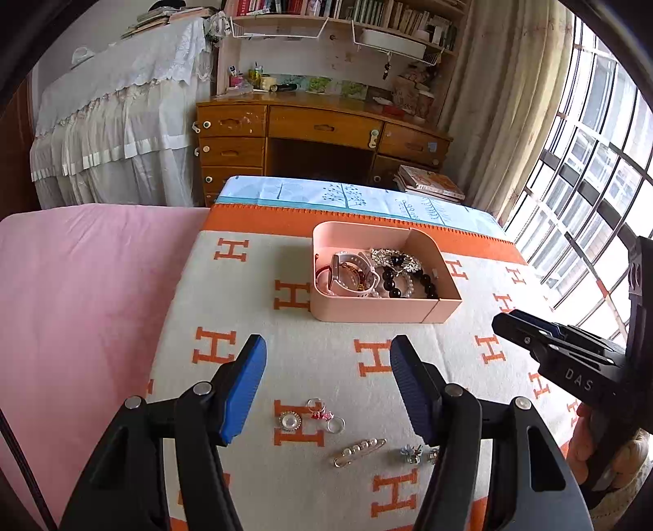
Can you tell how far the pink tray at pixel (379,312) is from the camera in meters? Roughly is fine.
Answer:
around 0.27 metres
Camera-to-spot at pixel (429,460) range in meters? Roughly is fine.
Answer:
around 0.18 metres
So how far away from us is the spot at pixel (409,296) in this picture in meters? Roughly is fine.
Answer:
around 0.32 metres
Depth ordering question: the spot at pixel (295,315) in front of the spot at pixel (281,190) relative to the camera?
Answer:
yes
